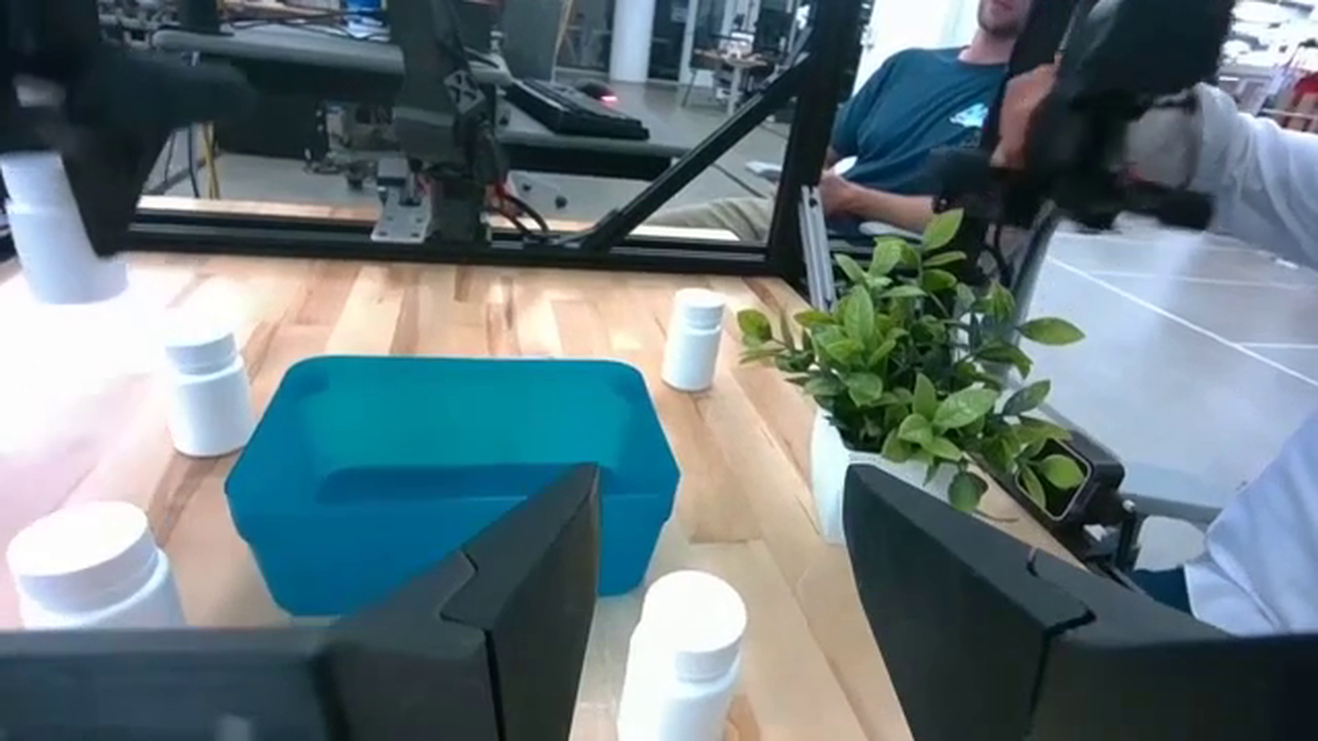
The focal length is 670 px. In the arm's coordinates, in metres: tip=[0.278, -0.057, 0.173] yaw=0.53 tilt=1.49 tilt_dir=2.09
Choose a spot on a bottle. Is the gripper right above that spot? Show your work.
Bottle: at (684, 657)
Where the gripper would land: below the picture
Error right in the picture ≈ 0.012 m
Error up in the picture ≈ 0.070 m
Picture right, in the arm's axes = (cos(yaw), sin(yaw)) = (cos(0.53), sin(0.53)) = (0.863, 0.506)
Picture up, in the arm's axes = (-sin(yaw), cos(yaw)) = (-0.506, 0.863)
Move = error right * picture right + error up * picture up = 0.012 * (0.863, 0.506) + 0.070 * (-0.506, 0.863) = (-0.025, 0.066) m
New position = tip + move = (0.278, -0.057) + (-0.025, 0.066) = (0.253, 0.009) m
Distance to move = sqrt((-0.025)^2 + 0.066^2) = 0.071 m
Lined up (within 0.02 m)? 0.071 >= 0.02, so no
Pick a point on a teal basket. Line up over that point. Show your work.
Teal basket: at (404, 443)
Where the gripper would land: below the picture
Error right in the picture ≈ -0.141 m
Error up in the picture ≈ 0.242 m
Picture right, in the arm's axes = (cos(yaw), sin(yaw)) = (cos(0.53), sin(0.53)) = (0.863, 0.506)
Picture up, in the arm's axes = (-sin(yaw), cos(yaw)) = (-0.506, 0.863)
Move = error right * picture right + error up * picture up = -0.141 * (0.863, 0.506) + 0.242 * (-0.506, 0.863) = (-0.244, 0.138) m
New position = tip + move = (0.278, -0.057) + (-0.244, 0.138) = (0.034, 0.081) m
Distance to move = sqrt((-0.244)^2 + 0.138^2) = 0.280 m
Already lined up (within 0.02 m)? 0.280 >= 0.02, so no
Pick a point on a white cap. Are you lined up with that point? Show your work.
White cap: at (692, 614)
Where the gripper would land: below the picture
Error right in the picture ≈ 0.014 m
Error up in the picture ≈ 0.083 m
Picture right, in the arm's axes = (cos(yaw), sin(yaw)) = (cos(0.53), sin(0.53)) = (0.863, 0.506)
Picture up, in the arm's axes = (-sin(yaw), cos(yaw)) = (-0.506, 0.863)
Move = error right * picture right + error up * picture up = 0.014 * (0.863, 0.506) + 0.083 * (-0.506, 0.863) = (-0.030, 0.079) m
New position = tip + move = (0.278, -0.057) + (-0.030, 0.079) = (0.248, 0.022) m
Distance to move = sqrt((-0.030)^2 + 0.079^2) = 0.085 m
Lined up (within 0.02 m)? 0.085 >= 0.02, so no
